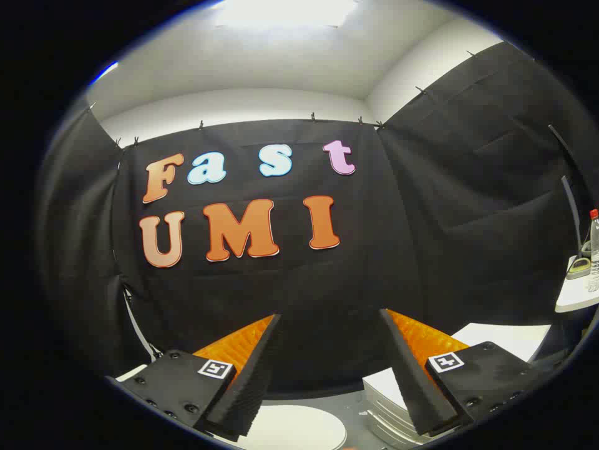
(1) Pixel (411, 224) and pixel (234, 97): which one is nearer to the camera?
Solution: Pixel (411, 224).
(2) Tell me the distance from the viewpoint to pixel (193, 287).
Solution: 0.900 m.
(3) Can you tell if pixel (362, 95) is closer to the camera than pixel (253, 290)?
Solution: No.
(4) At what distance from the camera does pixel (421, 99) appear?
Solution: 0.957 m.
